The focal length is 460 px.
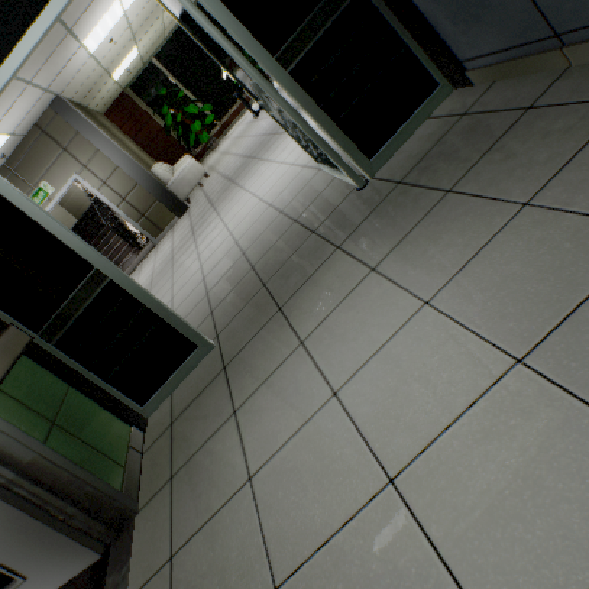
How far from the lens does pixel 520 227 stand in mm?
1764

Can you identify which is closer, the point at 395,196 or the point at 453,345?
the point at 453,345

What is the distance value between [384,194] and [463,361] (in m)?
1.48

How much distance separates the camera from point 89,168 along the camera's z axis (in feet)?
28.8

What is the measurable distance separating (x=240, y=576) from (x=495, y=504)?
2.98ft

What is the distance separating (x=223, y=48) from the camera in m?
2.65

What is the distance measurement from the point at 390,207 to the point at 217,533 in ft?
5.98

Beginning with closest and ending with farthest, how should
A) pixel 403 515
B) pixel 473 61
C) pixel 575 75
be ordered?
pixel 403 515, pixel 575 75, pixel 473 61

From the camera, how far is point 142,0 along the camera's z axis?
8.73m

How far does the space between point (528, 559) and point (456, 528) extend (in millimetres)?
175

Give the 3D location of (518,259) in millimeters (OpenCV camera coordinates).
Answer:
(733, -120, 1664)

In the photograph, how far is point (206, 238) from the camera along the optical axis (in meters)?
5.99

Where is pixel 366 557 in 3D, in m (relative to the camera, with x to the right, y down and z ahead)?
(0.19, 0.72, 1.32)

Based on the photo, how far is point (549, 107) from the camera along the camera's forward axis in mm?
2139

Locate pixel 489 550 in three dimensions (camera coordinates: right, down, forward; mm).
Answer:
(427, 573, 1124)

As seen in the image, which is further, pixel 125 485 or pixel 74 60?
pixel 74 60

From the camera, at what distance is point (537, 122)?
2.13 metres

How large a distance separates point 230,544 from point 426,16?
2820mm

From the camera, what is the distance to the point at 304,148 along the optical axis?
3.84 meters

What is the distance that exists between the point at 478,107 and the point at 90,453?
2.87 metres

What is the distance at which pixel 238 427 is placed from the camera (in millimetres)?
2254

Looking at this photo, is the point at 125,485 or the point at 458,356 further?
the point at 125,485

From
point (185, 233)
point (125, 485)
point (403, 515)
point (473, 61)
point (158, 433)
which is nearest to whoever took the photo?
point (403, 515)
